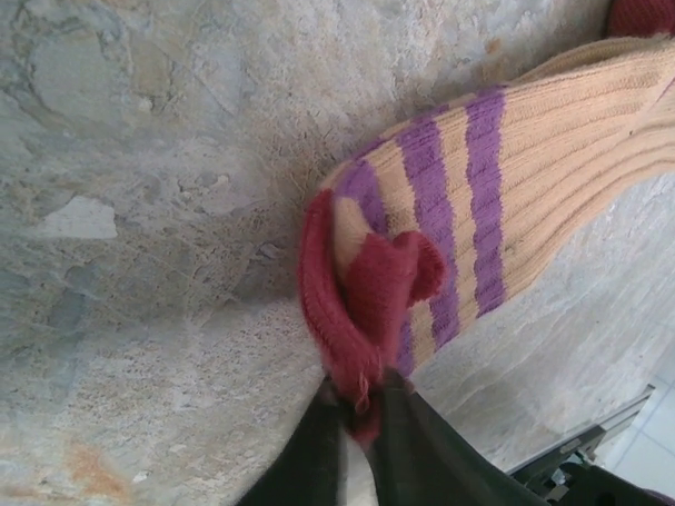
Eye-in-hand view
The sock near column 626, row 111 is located 132 millimeters from the end effector's fingertips.
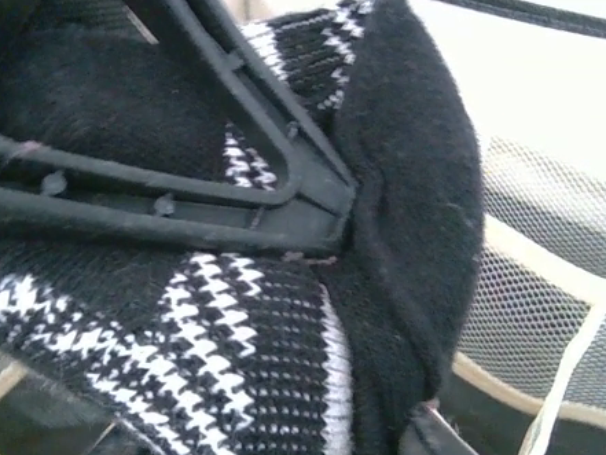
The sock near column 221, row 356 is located 31 millimeters from the end effector's fingertips.
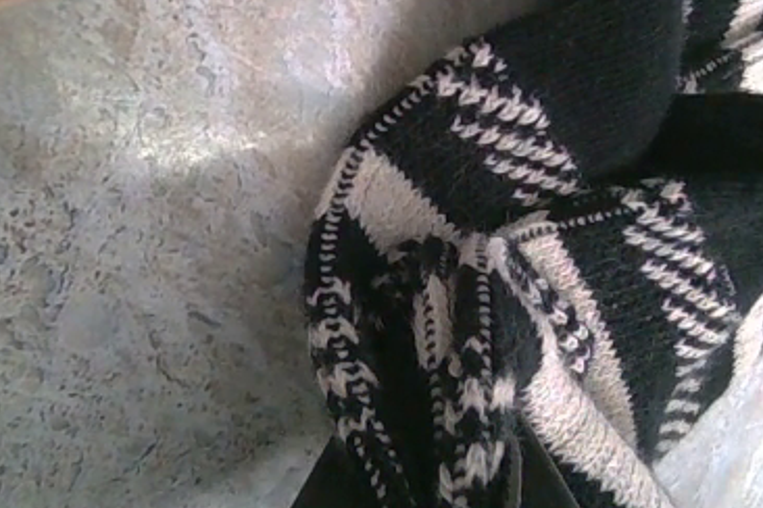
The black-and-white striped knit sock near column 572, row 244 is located 30 millimeters from the end effector's fingertips.
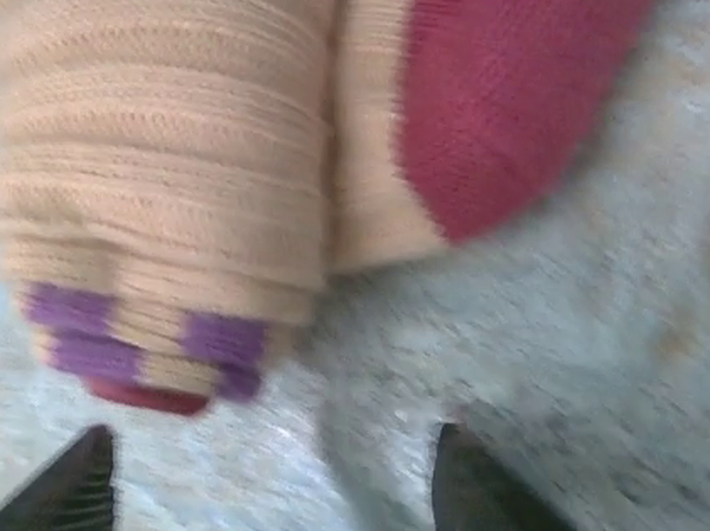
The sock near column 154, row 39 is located 62 millimeters from the end effector's fingertips.
